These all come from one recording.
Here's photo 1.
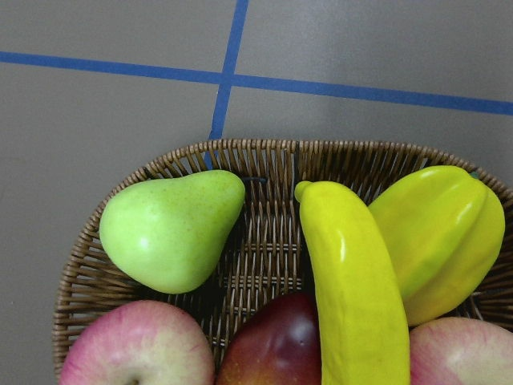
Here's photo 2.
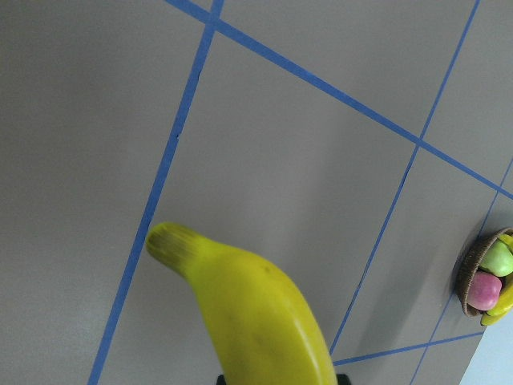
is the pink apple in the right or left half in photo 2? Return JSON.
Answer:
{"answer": "right"}
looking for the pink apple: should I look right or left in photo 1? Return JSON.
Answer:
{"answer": "left"}
